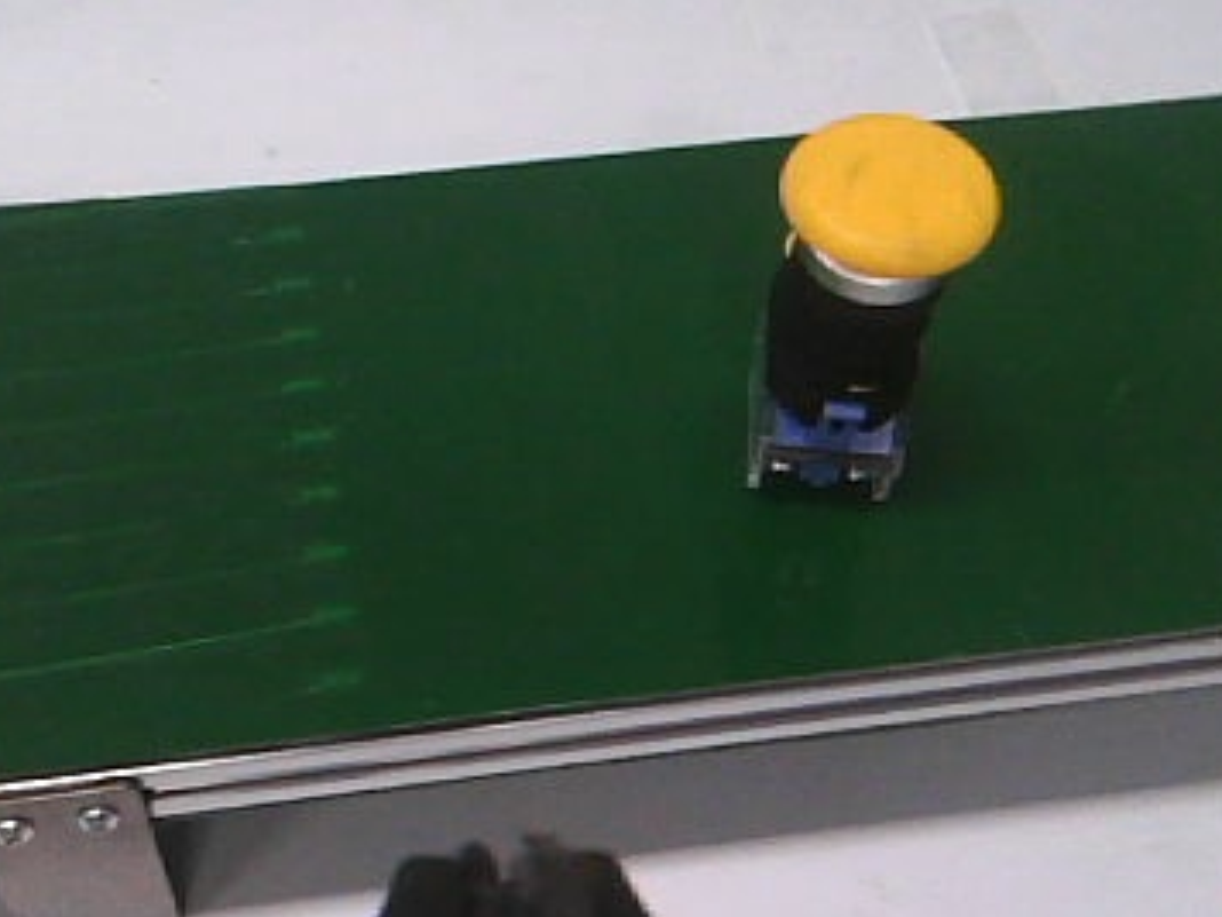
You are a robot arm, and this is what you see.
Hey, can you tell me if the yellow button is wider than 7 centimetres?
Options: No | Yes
No
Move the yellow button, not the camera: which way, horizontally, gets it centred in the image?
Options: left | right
left
